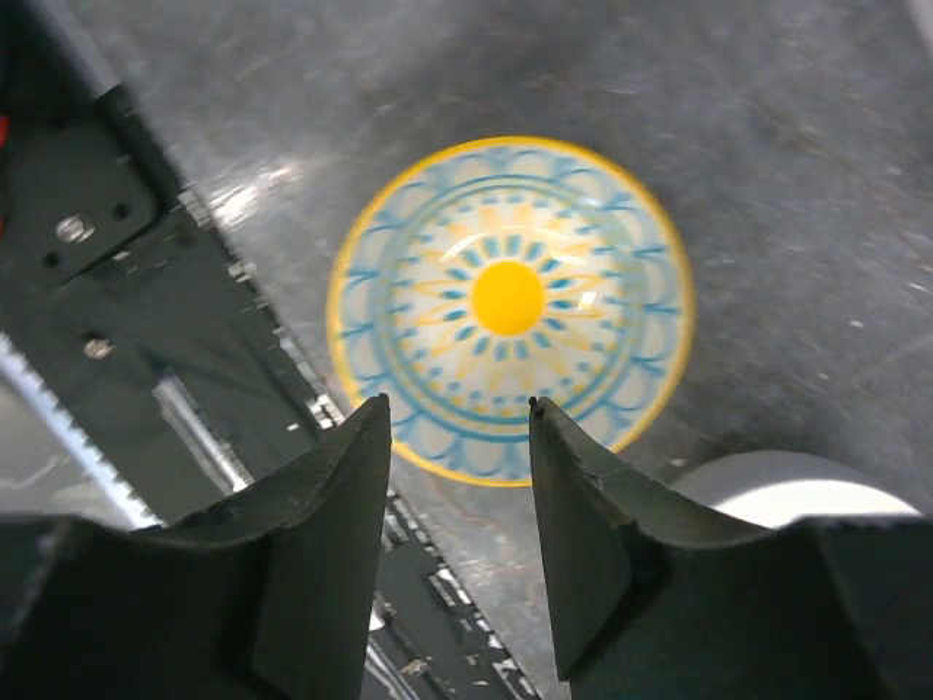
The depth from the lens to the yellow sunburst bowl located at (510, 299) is 0.234 meters.
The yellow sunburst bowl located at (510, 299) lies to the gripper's right.
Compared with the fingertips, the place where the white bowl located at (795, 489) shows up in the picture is lower.
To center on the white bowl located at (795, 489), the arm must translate right.
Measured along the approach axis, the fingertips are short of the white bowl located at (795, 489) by 0.005 meters.
